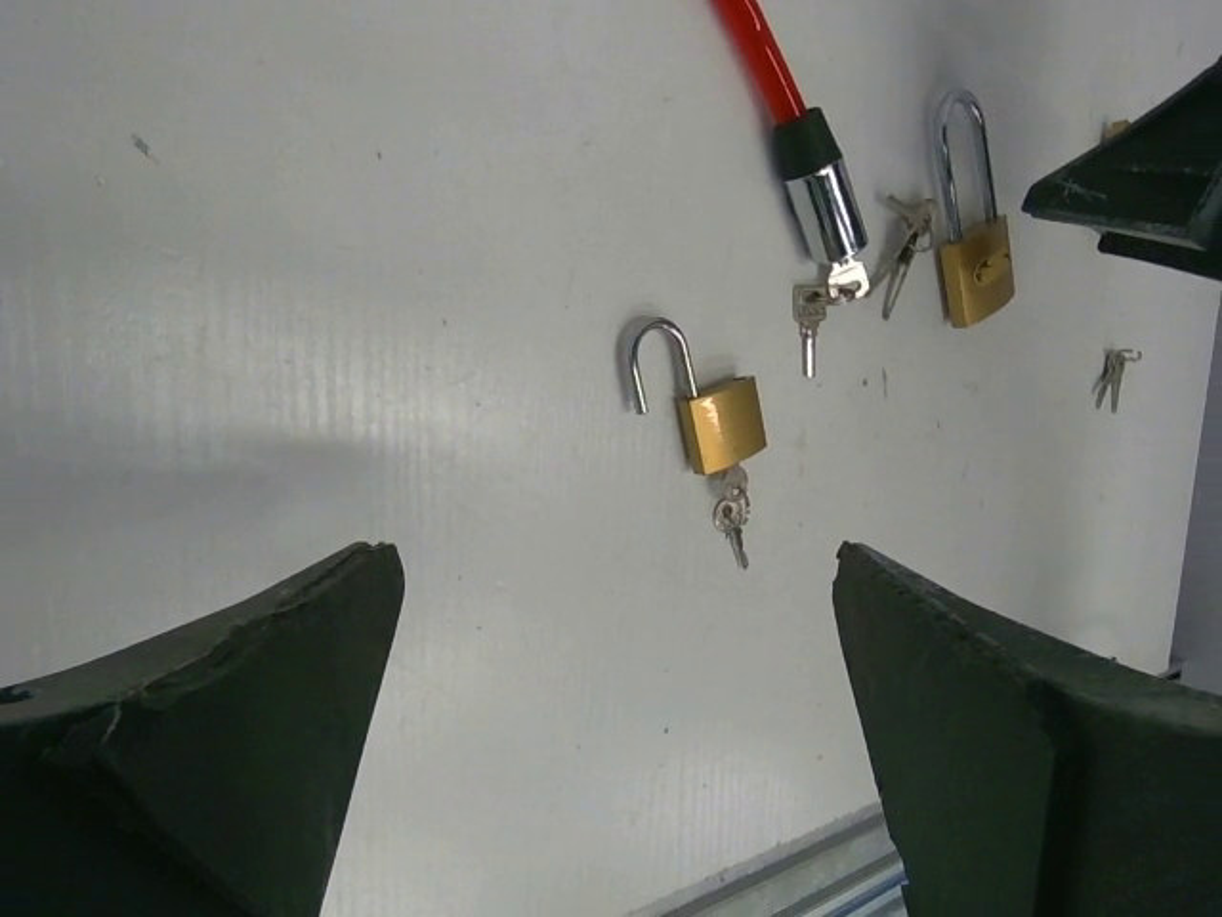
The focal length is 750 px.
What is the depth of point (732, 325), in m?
0.311
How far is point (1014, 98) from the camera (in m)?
0.419
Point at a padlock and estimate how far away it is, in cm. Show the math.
Position in the image: (978, 268)
Endpoints: (954, 90), (982, 320)
Span in the image = √((982 - 954)² + (320 - 90)²) = 232 px
Real span ≈ 11.8 cm
Distance from the camera = focal length × real span / span in the image = 750 × 11.8 / 232 = 38.1 cm
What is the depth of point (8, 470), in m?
0.177
